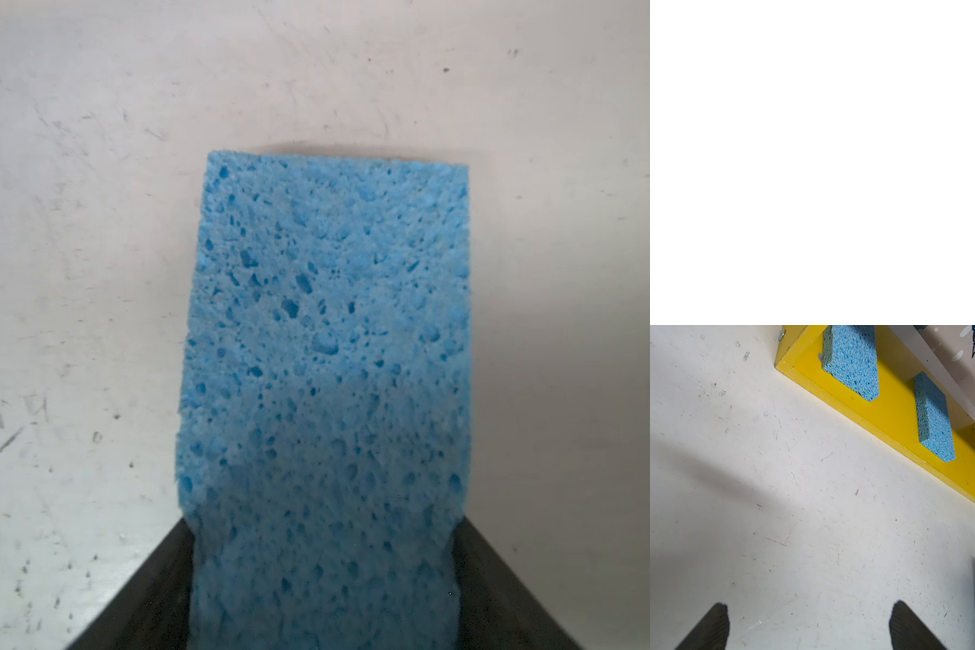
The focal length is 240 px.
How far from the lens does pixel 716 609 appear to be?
0.291 ft

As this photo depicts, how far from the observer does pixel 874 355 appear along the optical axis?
28.5 centimetres

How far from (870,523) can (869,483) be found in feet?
0.140

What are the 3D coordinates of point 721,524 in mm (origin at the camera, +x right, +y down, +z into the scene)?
(-60, 22, 155)

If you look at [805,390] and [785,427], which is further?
[805,390]

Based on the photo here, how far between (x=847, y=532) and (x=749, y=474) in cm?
10.5

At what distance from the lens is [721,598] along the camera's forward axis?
146 mm

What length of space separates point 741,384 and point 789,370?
5.1 cm

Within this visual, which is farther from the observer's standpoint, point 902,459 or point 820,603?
point 902,459

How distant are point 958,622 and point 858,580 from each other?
0.627 ft

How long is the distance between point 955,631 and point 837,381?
31.6 centimetres

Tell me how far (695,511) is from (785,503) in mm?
67

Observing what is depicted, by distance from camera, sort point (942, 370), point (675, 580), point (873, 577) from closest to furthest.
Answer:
point (675, 580) → point (873, 577) → point (942, 370)

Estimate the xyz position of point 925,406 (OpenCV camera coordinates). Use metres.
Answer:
(0.167, -0.113, 0.350)

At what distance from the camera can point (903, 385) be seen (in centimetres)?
35.4

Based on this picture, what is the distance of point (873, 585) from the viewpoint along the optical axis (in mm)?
231

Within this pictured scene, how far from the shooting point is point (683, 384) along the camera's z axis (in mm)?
160

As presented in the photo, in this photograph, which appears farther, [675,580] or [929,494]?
[929,494]

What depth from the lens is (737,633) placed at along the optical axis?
0.147 metres

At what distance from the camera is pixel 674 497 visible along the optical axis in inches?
5.57

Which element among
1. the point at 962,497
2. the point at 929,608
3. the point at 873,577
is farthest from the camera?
the point at 962,497

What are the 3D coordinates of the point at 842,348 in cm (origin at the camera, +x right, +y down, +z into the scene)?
(3.2, -13.8, 24.5)

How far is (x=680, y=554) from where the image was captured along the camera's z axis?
0.137m
